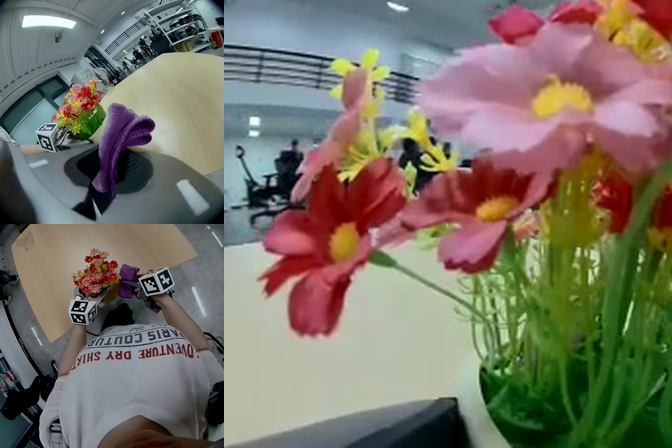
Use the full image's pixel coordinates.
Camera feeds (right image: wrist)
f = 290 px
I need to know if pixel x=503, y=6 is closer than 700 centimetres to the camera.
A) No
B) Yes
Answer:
B
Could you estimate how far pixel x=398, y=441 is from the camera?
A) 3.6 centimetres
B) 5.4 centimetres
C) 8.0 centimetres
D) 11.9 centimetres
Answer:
C
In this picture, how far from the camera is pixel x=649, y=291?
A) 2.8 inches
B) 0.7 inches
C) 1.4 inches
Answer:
A
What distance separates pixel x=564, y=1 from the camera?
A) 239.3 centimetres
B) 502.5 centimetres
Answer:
A
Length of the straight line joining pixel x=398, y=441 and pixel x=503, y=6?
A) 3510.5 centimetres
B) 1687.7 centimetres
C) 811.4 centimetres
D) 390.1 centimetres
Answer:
D
